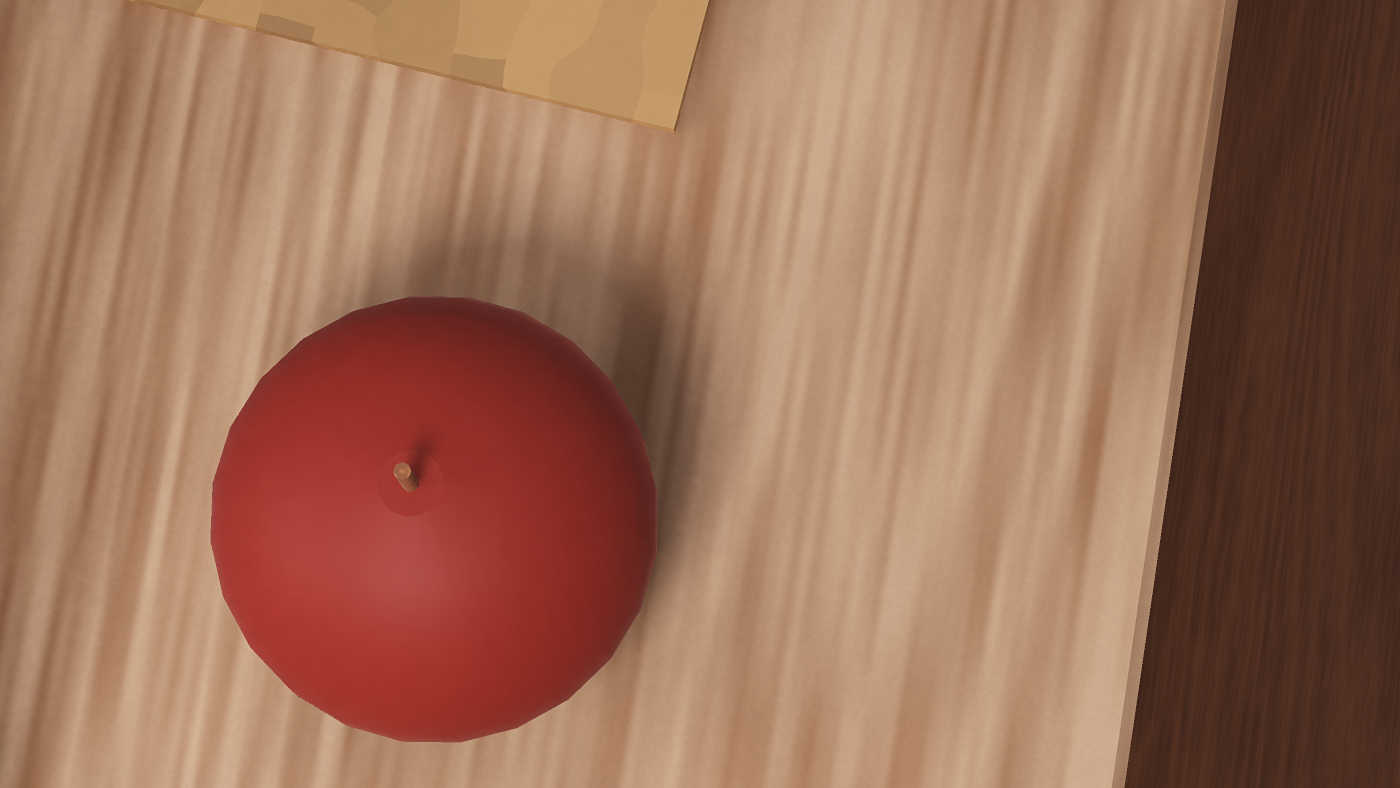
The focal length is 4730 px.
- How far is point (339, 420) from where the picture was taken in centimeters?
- It's 69 cm away.
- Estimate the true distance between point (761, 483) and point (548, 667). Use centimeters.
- Straight line: 6 cm.
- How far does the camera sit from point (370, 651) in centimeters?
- 69 cm or so.
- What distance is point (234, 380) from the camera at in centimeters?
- The camera is 75 cm from point (234, 380).
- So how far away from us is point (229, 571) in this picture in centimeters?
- Approximately 70 cm.
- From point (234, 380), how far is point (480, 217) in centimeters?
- Roughly 5 cm in a straight line.
